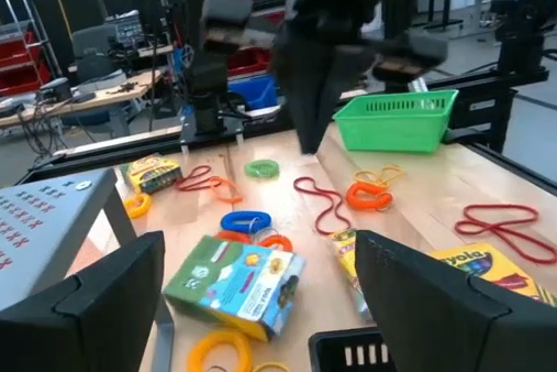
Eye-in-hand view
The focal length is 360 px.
Input: What depth does the camera see the black basket at in inches?
Output: 8.3
Input: Is the width of the box at (233, 283) above 2 inches?
Output: yes
Input: What's the range from the camera to the box at (233, 283) in inches?
Output: 11.7
